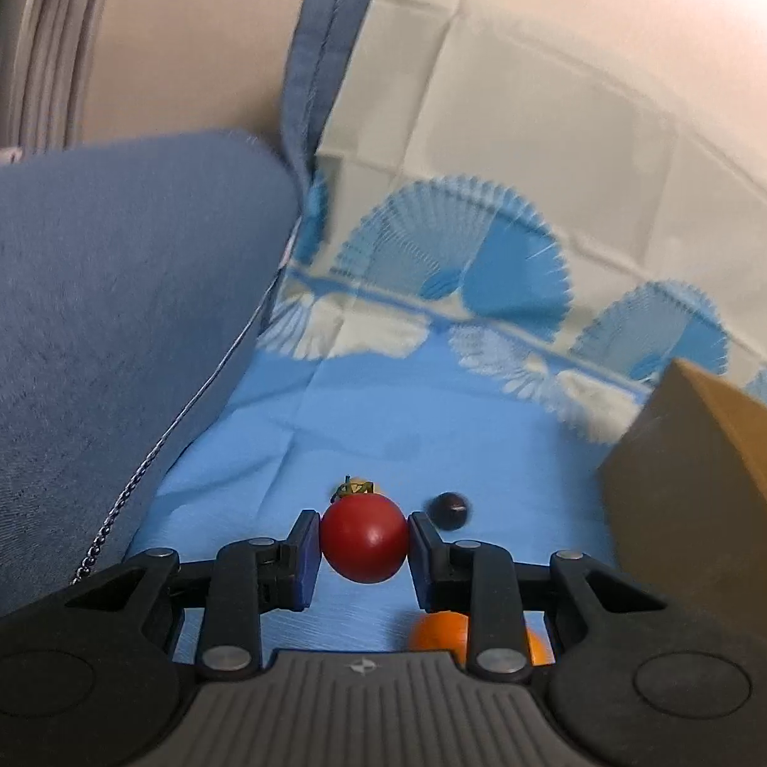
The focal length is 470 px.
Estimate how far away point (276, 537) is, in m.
0.253
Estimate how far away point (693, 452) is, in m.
0.273
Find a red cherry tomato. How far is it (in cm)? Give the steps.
Pixel: (364, 529)
Edges: (364, 493), (364, 582)
Size in pixels = 582 - 493 = 89 px
True size ≈ 2.8 cm
Distance from the camera = focal length × true size / size in pixels = 470 × 2.8 / 89 = 14.8 cm
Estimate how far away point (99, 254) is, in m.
0.166
